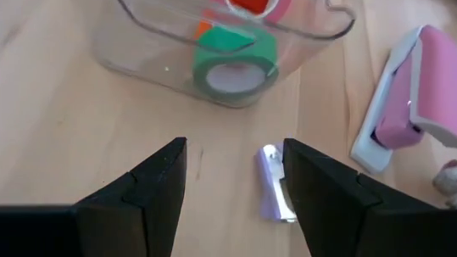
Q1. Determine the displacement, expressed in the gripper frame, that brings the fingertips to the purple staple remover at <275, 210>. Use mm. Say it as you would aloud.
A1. right thirty-three millimetres, then down seventy-eight millimetres, then forward fifty-three millimetres

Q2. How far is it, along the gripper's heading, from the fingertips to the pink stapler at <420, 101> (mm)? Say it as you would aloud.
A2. eighty-five millimetres

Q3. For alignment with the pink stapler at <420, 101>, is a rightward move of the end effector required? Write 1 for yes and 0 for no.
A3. 1

